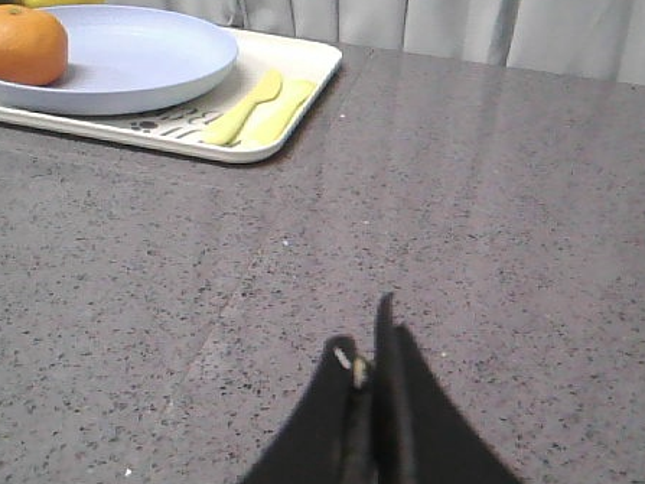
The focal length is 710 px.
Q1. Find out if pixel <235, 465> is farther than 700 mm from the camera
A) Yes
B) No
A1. B)

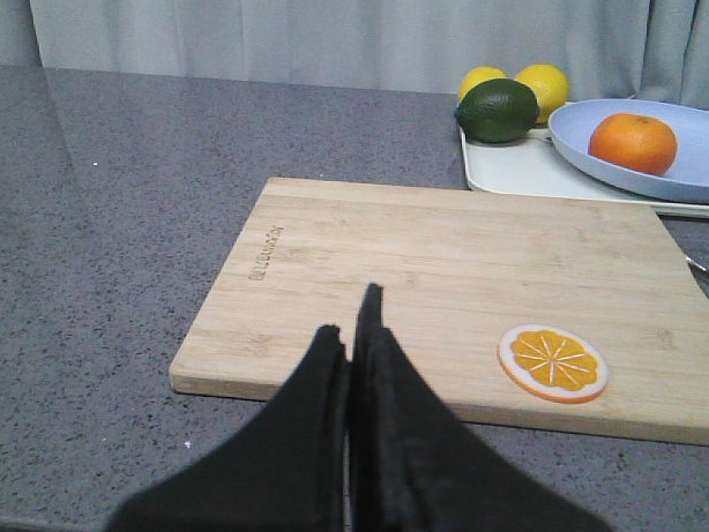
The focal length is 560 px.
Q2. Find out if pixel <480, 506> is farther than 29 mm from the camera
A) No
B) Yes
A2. B)

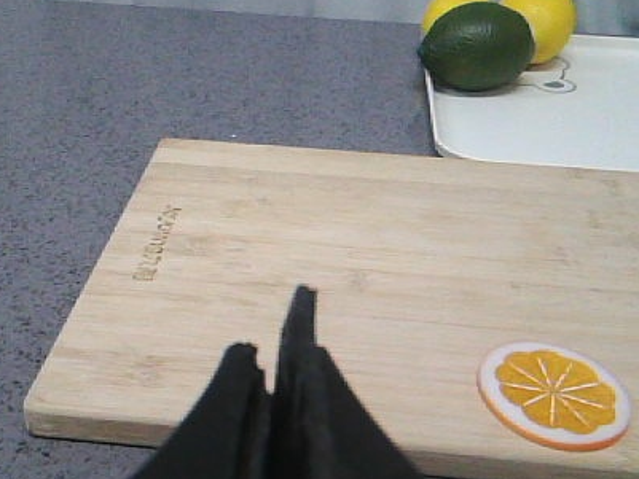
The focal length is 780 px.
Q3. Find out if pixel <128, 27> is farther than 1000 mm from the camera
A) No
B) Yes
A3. A)

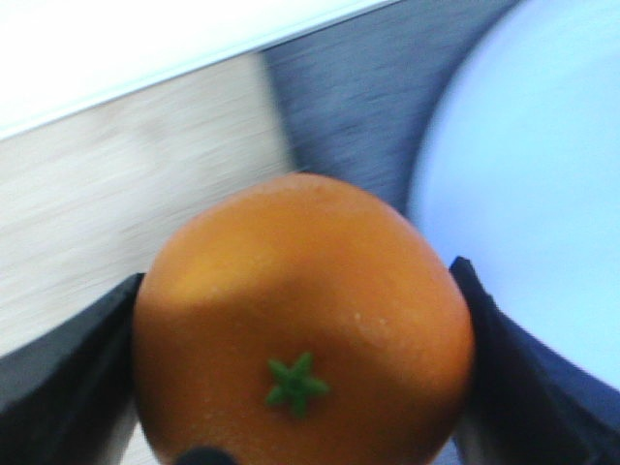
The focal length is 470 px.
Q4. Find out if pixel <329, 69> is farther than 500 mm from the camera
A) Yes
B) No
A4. B)

